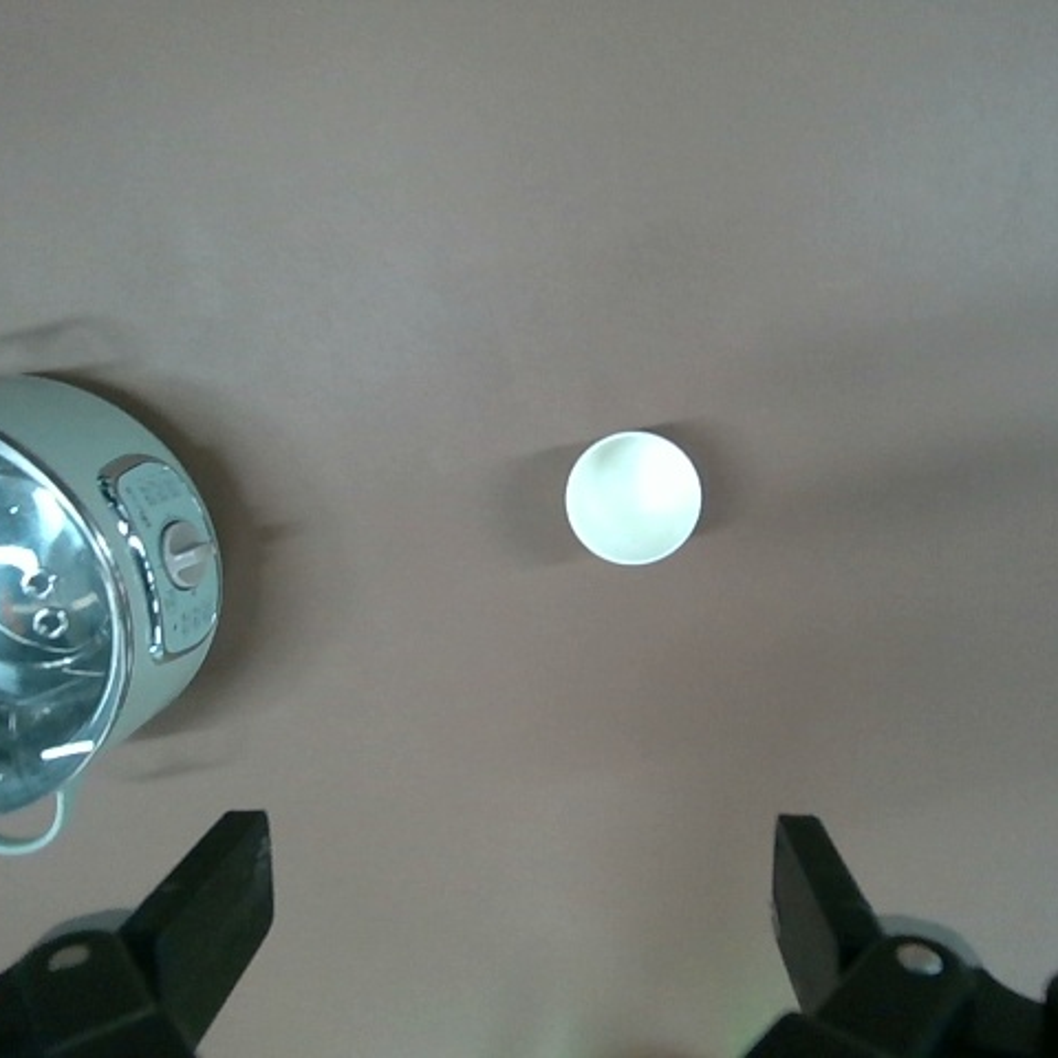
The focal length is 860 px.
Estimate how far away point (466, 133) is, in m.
0.521
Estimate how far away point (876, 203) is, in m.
0.526
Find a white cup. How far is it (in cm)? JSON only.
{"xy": [635, 486], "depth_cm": 52.6}
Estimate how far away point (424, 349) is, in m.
0.552
